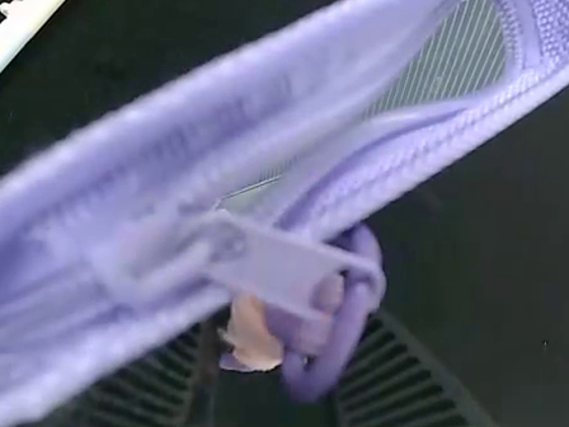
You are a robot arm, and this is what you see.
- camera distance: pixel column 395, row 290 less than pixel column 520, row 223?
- yes
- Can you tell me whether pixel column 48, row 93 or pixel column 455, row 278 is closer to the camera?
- pixel column 48, row 93
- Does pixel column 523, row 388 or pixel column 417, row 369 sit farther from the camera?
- pixel column 523, row 388
